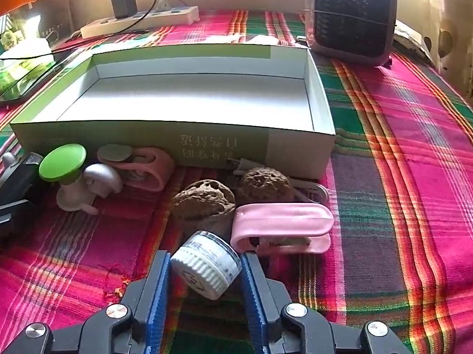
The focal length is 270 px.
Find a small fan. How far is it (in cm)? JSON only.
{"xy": [354, 12], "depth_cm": 23.4}
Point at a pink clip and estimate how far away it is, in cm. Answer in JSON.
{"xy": [283, 225], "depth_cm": 11.6}
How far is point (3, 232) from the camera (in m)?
0.123
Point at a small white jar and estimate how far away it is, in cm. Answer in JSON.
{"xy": [205, 272], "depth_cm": 10.3}
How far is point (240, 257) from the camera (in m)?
0.115
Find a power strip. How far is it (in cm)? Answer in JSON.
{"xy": [172, 17], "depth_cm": 44.0}
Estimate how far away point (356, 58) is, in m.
0.274
